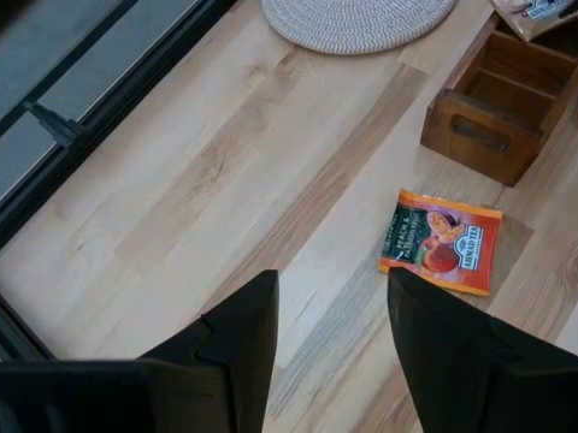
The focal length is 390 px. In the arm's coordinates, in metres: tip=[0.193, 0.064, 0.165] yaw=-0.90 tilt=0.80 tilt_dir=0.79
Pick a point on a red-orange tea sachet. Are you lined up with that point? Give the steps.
Red-orange tea sachet: pixel (442, 242)
Spot straight below the gripper: (346, 357)
Gap right in the image: about 0.072 m
Gap up in the image: about 0.076 m
Image right, in the arm's axes = (cos(yaw), sin(yaw)) = (cos(-0.90), sin(-0.90)) = (0.622, -0.783)
Image up, in the arm's axes = (-sin(yaw), cos(yaw)) = (0.783, 0.622)
Move = gap right * image right + gap up * image up = 0.072 * (0.622, -0.783) + 0.076 * (0.783, 0.622) = (0.104, -0.009) m
Goal = tip + move = (0.193, 0.064) + (0.104, -0.009) = (0.297, 0.055) m
Length of the move = sqrt(0.104^2 + (-0.009)^2) = 0.104 m
Lined up (within 0.02 m)? 0.104 >= 0.02, so no
